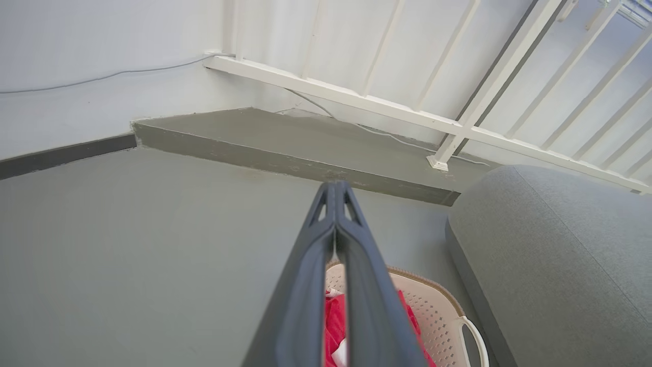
pixel 413,175 distance to camera:
0.865 metres
pixel 280,246 distance to camera:
0.590 metres
pixel 580,321 distance to camera:
0.353 metres
pixel 147,60 distance to camera:
0.577 metres
pixel 124,181 distance to camera:
0.596 metres
pixel 563,114 distance to camera:
0.889 metres
range to pixel 141,278:
0.451 metres
